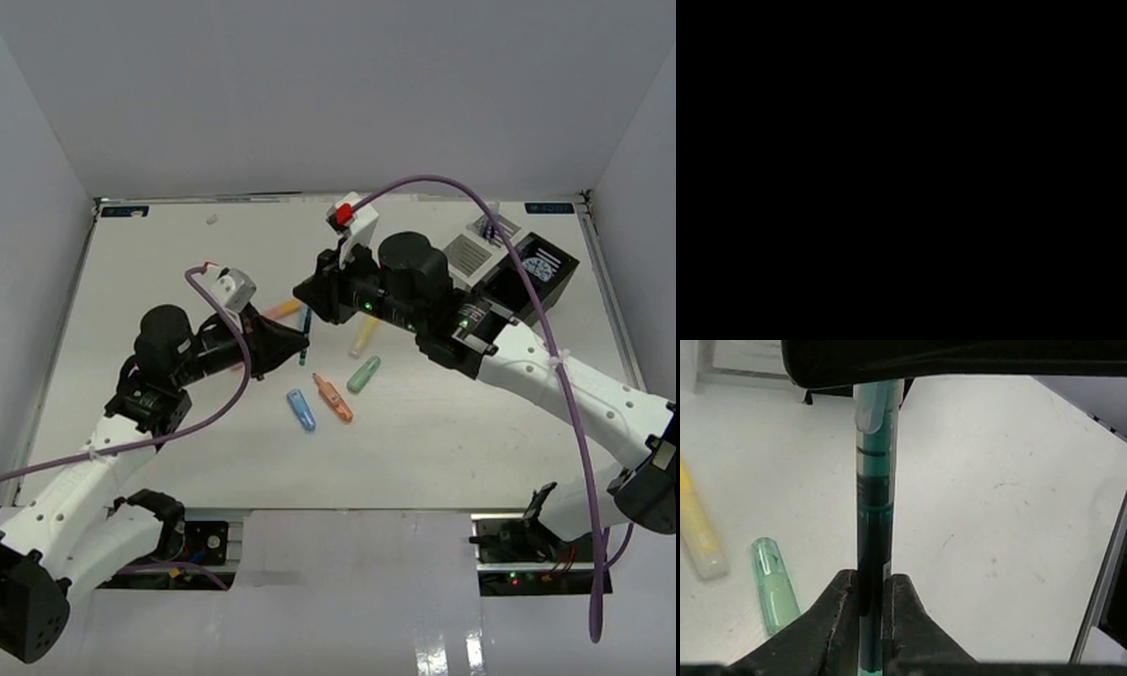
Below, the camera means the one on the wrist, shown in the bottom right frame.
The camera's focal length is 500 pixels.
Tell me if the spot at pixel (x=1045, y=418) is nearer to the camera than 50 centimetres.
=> Nope.
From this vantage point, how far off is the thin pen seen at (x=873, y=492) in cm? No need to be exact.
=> 13 centimetres.
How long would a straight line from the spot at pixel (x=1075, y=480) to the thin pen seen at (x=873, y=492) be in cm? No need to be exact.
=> 54 centimetres.
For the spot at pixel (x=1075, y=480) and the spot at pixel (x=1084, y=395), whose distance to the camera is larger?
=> The spot at pixel (x=1084, y=395).
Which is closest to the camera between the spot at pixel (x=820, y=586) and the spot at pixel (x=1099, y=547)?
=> The spot at pixel (x=820, y=586).
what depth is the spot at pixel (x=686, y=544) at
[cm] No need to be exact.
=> 39 centimetres.
